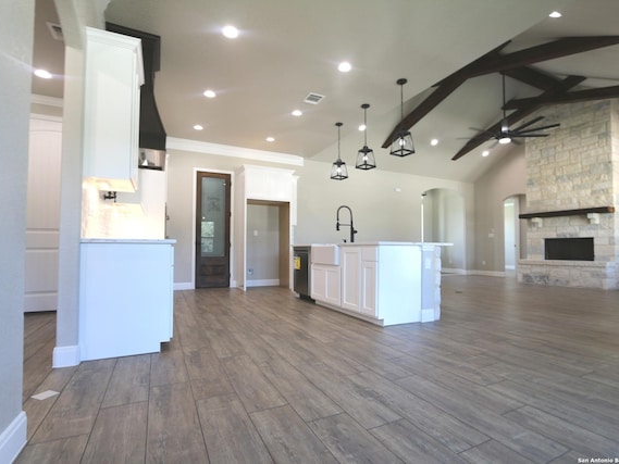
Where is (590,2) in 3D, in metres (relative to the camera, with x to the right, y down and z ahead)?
(3.28, -2.67, 3.65)

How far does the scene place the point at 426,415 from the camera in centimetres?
156

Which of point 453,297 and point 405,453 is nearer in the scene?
point 405,453

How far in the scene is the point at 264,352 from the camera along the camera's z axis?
2.57 m

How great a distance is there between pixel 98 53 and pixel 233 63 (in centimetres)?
156

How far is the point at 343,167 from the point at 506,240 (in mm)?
7196

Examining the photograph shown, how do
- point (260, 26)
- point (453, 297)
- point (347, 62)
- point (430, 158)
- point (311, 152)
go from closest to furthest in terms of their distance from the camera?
point (260, 26) → point (347, 62) → point (453, 297) → point (311, 152) → point (430, 158)

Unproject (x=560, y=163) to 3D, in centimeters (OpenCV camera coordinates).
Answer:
(582, -158, 726)

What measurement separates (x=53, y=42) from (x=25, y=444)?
347 cm

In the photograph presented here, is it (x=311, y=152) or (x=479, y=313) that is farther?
(x=311, y=152)

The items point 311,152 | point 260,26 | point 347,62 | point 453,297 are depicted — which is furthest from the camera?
point 311,152

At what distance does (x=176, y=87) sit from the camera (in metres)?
4.34

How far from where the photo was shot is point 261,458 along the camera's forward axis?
1.27 meters

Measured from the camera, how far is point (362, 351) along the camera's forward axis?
257 centimetres

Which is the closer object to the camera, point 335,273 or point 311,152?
point 335,273

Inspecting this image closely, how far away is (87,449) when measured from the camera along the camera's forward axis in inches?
53.1

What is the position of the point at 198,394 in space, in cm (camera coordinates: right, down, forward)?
(-61, 91, 184)

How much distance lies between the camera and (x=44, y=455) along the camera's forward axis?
1.31 metres

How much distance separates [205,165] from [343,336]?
15.8ft

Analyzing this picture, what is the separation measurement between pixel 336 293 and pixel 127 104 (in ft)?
9.61

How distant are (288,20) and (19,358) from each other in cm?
316

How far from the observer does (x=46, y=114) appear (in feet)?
13.8

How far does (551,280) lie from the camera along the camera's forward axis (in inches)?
285
